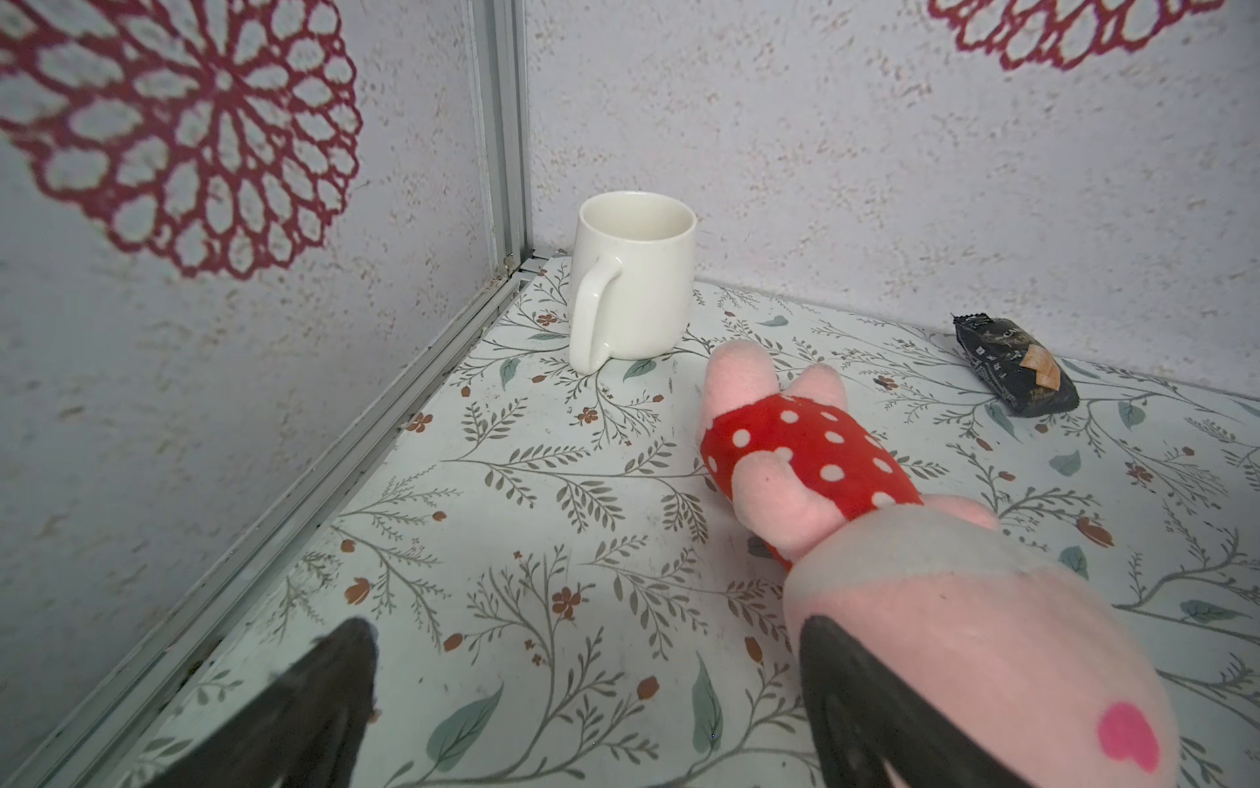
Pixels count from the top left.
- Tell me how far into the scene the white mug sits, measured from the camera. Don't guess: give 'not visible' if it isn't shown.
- 27.4 cm
